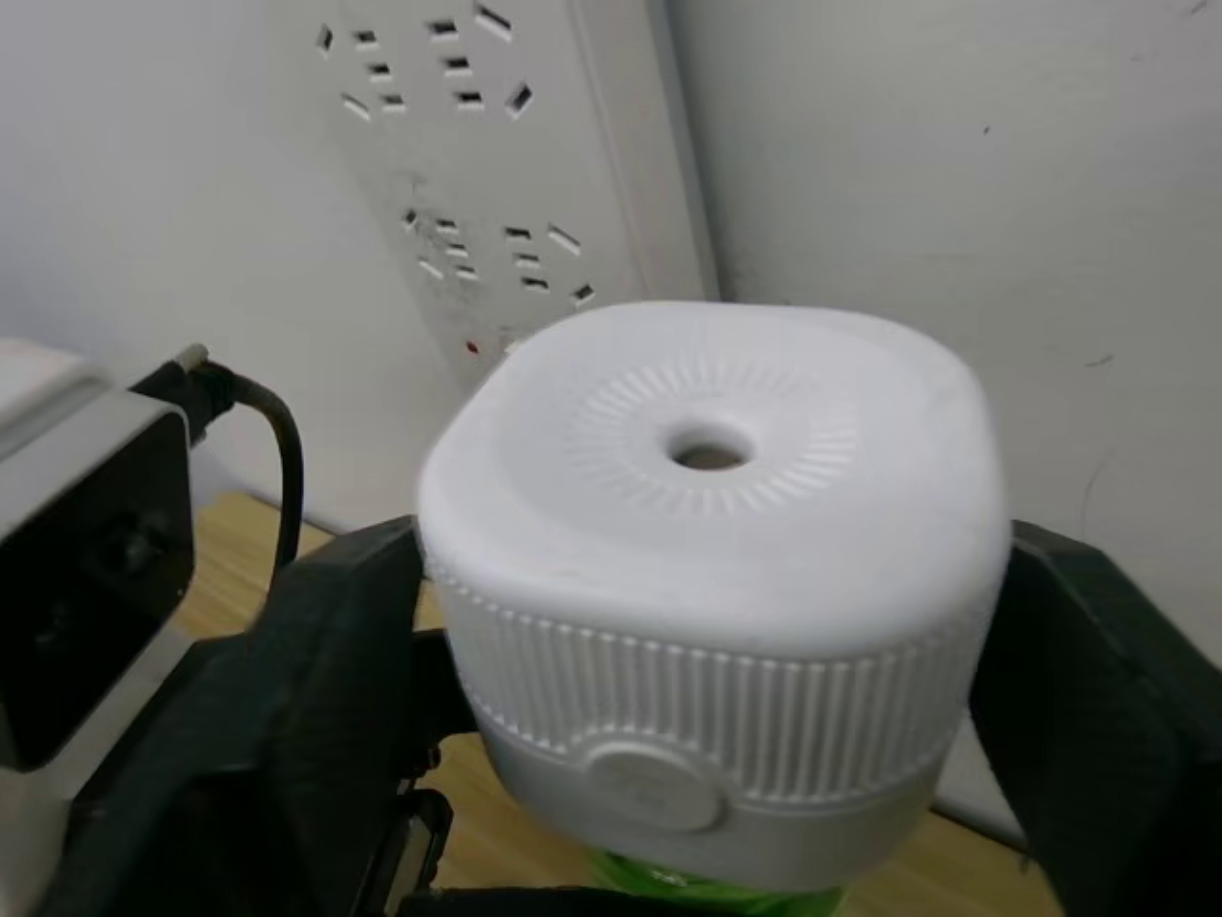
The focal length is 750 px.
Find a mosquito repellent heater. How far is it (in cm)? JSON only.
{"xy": [718, 572], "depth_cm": 6.4}
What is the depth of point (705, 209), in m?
0.17
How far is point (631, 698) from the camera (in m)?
0.07
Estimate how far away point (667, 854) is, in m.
0.08
